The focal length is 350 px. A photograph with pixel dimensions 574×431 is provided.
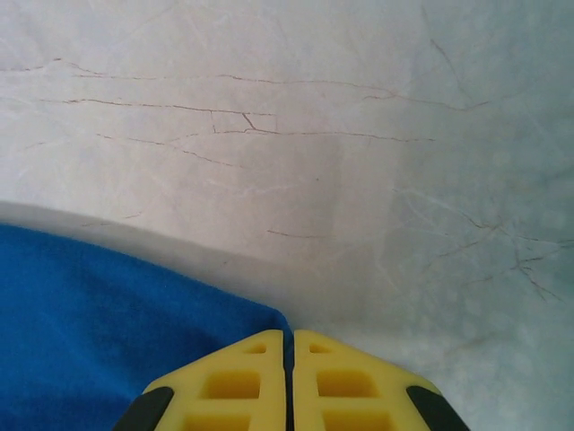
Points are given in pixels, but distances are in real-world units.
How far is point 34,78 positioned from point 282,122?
0.225 ft

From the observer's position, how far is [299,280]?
0.101 metres

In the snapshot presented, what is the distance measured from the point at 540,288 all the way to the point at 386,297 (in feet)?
0.146

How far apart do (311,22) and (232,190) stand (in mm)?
49

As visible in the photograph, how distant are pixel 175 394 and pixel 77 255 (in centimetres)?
5.8

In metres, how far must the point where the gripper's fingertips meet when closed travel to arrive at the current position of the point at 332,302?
0.019

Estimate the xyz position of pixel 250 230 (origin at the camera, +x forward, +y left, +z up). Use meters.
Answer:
(0.099, 0.009, -0.004)

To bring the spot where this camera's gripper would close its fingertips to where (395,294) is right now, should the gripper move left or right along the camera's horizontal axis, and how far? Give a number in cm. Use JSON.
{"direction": "right", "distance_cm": 3.1}

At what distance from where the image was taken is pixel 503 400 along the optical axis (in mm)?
105

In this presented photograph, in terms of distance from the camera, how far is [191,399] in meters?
0.060

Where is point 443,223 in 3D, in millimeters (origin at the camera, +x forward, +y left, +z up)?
(99, -45, -2)

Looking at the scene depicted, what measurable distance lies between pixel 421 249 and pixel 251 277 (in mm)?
49

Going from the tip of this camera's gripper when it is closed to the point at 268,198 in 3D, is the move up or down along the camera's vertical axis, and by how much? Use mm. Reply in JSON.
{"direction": "up", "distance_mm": 40}

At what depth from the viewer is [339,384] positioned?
0.234 feet

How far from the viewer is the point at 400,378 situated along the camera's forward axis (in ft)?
0.214

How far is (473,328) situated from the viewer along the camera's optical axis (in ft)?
0.336

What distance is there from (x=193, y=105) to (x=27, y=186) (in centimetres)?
5.3

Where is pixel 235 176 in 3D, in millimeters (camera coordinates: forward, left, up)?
(98, 13, 11)

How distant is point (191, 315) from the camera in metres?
0.100

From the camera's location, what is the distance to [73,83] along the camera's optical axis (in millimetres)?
95

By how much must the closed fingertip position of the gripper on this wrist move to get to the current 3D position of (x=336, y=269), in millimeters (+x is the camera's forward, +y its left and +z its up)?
(8, -14, 20)

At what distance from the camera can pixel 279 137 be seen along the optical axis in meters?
0.096
